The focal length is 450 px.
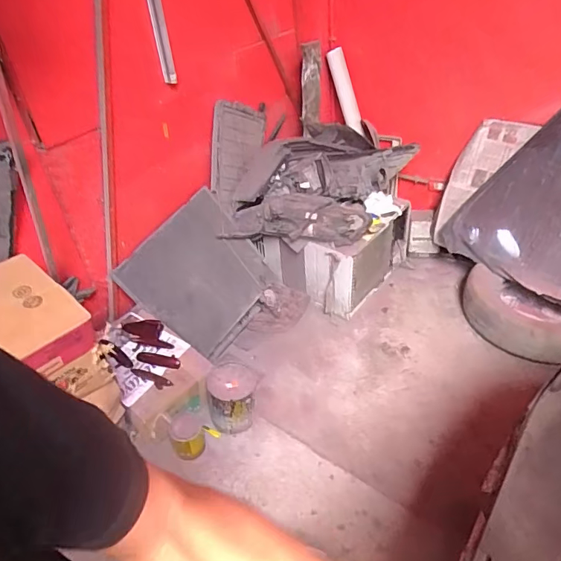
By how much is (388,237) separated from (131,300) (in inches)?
43.05

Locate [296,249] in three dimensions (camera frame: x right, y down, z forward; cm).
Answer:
(6.8, -13.1, 192.9)

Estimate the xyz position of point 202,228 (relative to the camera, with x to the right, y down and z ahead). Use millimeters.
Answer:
(-306, -202, 1774)

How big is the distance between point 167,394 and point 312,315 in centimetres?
79.6

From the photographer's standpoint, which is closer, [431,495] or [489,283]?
[431,495]

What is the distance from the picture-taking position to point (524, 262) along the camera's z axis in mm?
1874

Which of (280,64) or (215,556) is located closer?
(215,556)

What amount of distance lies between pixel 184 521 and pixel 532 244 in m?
1.867

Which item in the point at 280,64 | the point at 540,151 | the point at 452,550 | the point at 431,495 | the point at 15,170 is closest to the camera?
the point at 15,170

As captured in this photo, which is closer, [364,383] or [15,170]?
[15,170]

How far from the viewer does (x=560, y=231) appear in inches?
67.97

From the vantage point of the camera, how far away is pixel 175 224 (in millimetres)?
1732

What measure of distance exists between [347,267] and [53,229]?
1085 mm

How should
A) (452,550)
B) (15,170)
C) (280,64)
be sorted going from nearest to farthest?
(15,170), (452,550), (280,64)

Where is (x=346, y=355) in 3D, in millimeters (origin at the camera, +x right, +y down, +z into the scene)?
(274, 312, 1896)

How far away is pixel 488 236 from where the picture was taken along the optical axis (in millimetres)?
1907

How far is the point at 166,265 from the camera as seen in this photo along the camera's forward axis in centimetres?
169.8

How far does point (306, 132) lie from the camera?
1.995 m

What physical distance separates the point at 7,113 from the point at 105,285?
696 mm

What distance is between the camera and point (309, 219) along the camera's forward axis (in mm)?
1803

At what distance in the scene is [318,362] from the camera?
187.1cm

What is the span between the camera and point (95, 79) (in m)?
1.326

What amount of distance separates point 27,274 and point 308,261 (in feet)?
3.688
